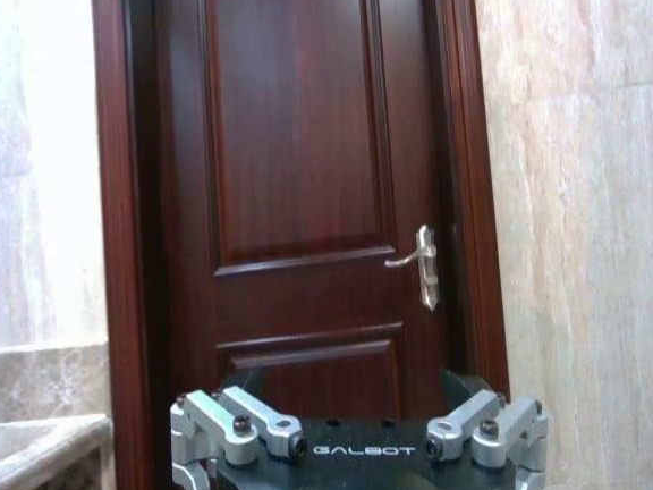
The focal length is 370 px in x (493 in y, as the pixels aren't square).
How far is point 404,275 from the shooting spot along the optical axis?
85.6 centimetres

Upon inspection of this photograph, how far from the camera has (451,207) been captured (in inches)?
31.87

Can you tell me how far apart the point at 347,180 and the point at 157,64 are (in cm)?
52.8

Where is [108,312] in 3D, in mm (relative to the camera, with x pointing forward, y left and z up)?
(806, 475, -110)

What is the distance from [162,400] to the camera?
2.764 ft

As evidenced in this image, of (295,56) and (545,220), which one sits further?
(295,56)

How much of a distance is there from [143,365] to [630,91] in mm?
1107

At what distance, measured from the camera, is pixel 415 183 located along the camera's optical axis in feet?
2.837

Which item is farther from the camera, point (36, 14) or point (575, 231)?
point (36, 14)

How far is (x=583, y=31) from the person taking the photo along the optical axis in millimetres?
763

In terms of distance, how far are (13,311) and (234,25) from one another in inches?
28.02

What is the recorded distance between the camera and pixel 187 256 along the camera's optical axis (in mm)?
900

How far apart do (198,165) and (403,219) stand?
1.655 ft

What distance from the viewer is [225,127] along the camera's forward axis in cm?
91.4

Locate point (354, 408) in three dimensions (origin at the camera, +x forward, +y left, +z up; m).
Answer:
(0.852, -0.064, -0.286)

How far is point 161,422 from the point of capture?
0.829 meters

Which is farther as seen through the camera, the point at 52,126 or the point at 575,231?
the point at 52,126

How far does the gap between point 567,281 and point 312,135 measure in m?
0.603

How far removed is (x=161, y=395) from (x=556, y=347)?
85.4 centimetres

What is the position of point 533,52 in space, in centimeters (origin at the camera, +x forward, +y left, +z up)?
(77.0, -43.4, 30.2)

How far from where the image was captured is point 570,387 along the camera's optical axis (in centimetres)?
72.2
